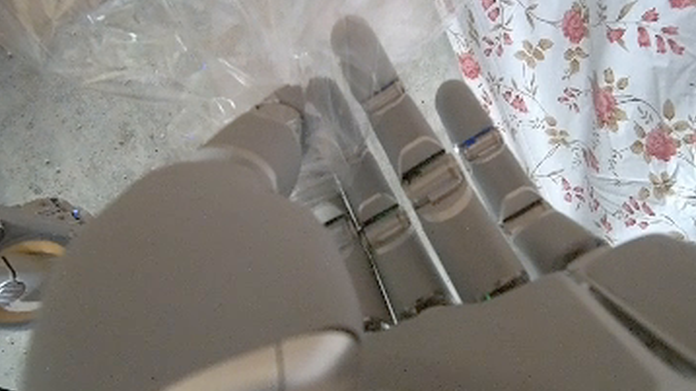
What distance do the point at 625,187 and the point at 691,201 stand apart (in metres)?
0.10

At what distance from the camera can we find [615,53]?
24.39 inches

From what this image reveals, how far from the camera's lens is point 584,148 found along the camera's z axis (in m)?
0.77

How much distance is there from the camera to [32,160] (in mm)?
714

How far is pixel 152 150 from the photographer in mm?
798

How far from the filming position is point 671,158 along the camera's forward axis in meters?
0.62

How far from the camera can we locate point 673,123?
591 millimetres

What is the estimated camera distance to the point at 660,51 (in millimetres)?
564

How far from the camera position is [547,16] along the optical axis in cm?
70.0

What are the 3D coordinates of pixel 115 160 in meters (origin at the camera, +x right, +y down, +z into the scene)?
(-0.401, -0.056, 0.770)

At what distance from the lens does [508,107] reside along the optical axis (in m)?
0.89

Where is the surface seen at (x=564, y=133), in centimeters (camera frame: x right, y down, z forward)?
(41.0, -10.8, 79.7)

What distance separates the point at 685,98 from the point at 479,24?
0.38 m

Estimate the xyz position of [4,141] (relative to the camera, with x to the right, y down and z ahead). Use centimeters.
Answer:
(-53.0, -7.7, 69.6)
